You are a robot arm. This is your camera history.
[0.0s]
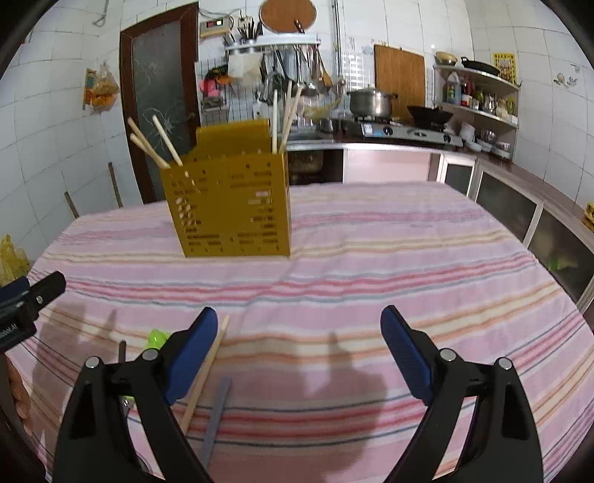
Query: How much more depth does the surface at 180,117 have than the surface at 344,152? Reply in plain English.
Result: Around 0.266 m deeper.
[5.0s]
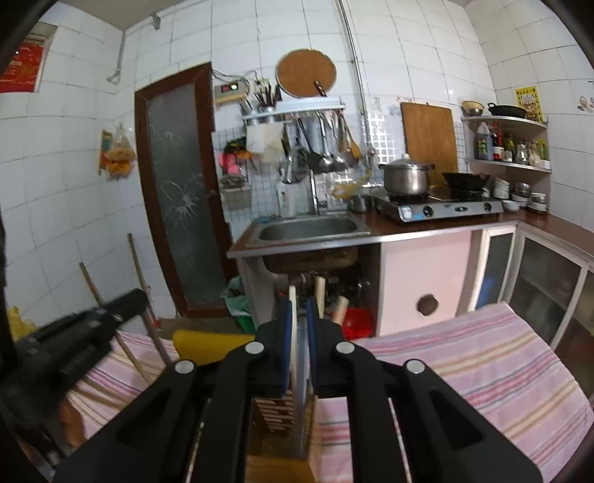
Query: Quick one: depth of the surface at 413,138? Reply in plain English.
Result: Depth: 1.234 m.
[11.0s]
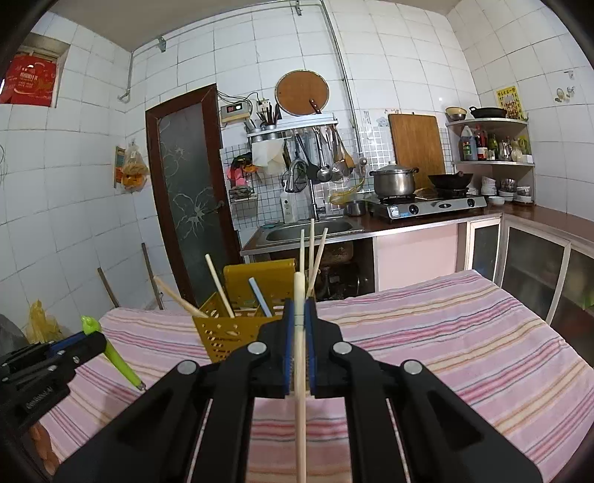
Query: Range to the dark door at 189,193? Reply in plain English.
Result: Maybe 1.548 m.
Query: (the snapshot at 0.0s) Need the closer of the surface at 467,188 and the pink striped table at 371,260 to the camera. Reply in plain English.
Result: The pink striped table at 371,260 sits closer.
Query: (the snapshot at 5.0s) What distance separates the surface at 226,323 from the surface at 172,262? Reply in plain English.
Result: Best guess: 0.620 m.
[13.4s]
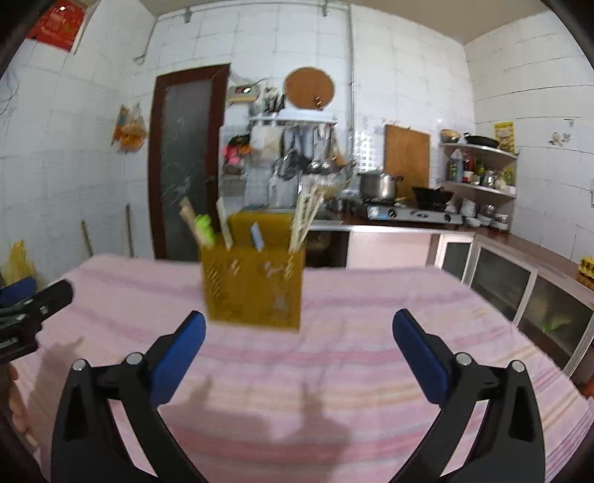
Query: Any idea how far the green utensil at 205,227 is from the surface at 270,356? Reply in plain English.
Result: My estimate is 0.207 m.
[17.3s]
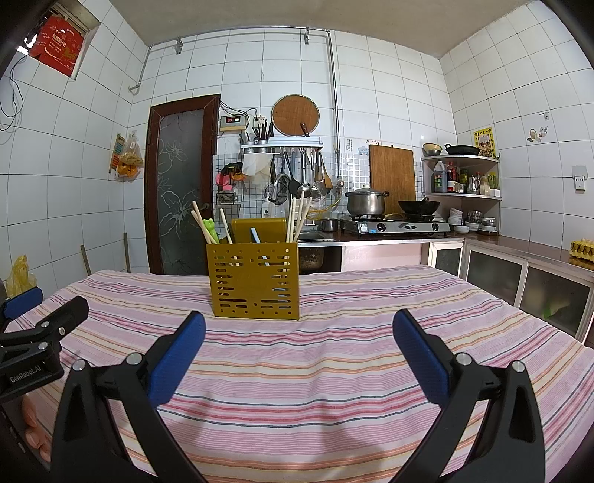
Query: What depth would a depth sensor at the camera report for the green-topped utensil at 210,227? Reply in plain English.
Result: The camera is 0.357 m from the green-topped utensil at 210,227.
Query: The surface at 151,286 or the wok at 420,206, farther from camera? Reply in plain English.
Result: The wok at 420,206 lies farther out.
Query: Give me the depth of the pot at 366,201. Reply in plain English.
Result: Close to 1.329 m.
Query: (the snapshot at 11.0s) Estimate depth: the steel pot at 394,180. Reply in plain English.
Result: About 1.111 m.
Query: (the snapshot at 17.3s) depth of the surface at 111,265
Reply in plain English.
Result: 1.361 m.
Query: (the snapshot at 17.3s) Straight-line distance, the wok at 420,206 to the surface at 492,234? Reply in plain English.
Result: Roughly 0.773 m in a straight line.
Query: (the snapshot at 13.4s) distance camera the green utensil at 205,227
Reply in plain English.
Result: Depth: 0.319 m.
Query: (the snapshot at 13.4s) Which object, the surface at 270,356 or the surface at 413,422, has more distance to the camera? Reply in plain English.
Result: That would be the surface at 270,356.
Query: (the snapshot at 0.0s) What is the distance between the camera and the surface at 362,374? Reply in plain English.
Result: Maybe 0.154 m.
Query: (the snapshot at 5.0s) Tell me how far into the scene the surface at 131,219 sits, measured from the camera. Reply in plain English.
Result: About 1.421 m from the camera.
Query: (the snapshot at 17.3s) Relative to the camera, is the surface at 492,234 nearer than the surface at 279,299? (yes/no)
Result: No.
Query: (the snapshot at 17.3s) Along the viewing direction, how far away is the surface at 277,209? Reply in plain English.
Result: About 1.616 m.
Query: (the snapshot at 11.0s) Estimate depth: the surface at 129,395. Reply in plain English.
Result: I'd say 0.236 m.
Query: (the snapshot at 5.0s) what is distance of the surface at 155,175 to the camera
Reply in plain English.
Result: Roughly 1.341 m from the viewpoint.
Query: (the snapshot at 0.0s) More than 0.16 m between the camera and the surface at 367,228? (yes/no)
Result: Yes.
